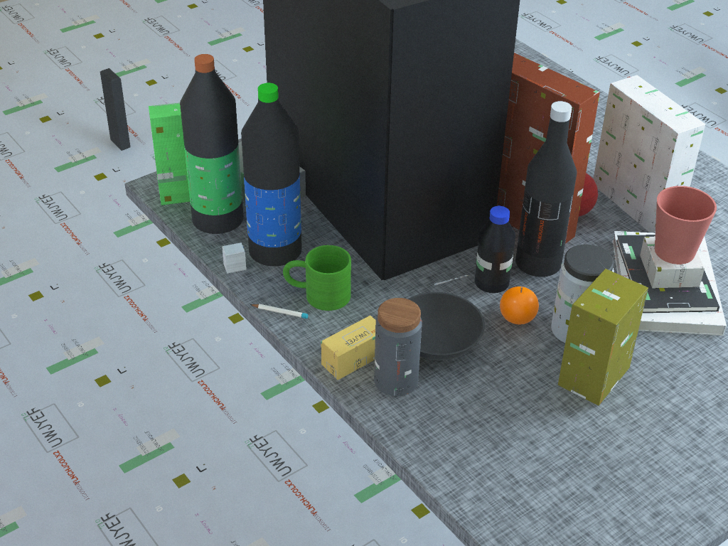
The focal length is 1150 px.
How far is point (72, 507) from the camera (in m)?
2.494
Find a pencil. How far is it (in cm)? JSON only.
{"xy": [281, 311], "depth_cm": 179.7}
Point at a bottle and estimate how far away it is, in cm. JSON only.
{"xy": [271, 181], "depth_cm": 177.5}
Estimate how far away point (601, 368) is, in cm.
162.0
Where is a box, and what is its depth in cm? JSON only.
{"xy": [645, 148], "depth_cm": 190.7}
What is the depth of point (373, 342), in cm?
170.0
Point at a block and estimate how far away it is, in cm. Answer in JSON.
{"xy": [234, 257], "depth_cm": 185.4}
